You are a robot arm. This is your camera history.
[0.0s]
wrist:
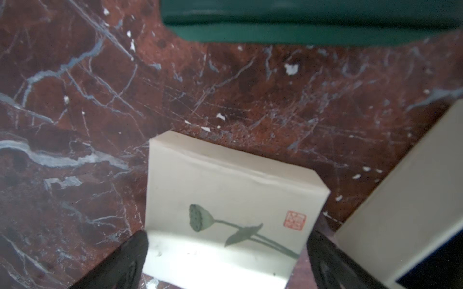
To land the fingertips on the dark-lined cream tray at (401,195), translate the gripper 8 centimetres to the right, 3 centimetres up and 0 centimetres back.
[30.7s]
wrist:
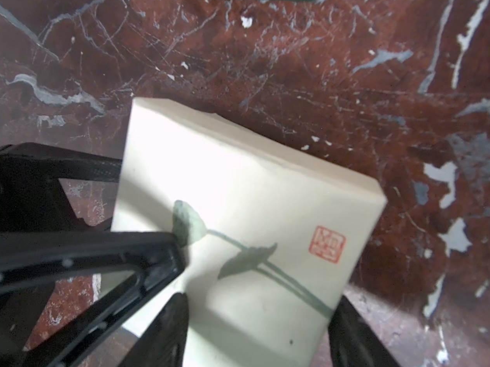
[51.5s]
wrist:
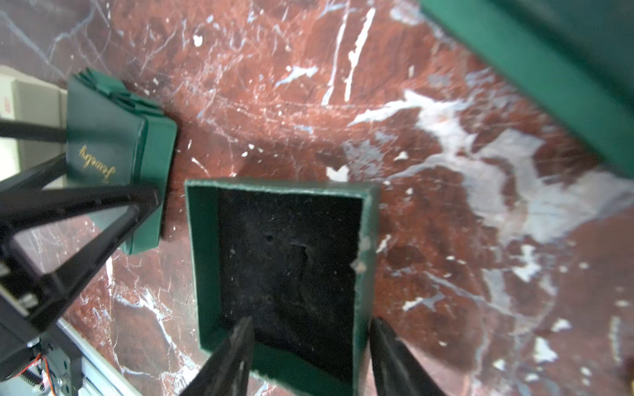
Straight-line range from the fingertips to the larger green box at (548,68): 11 centimetres.
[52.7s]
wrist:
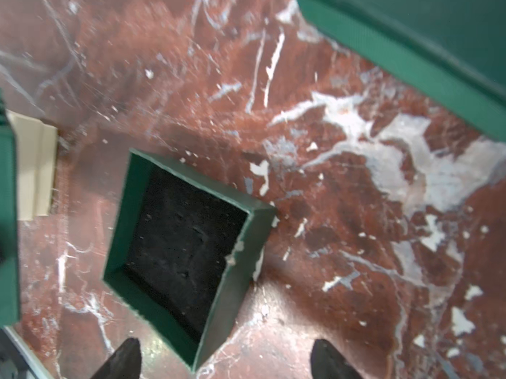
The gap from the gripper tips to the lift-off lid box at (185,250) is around 6 centimetres.
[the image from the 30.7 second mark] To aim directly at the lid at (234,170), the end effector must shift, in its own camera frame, up.
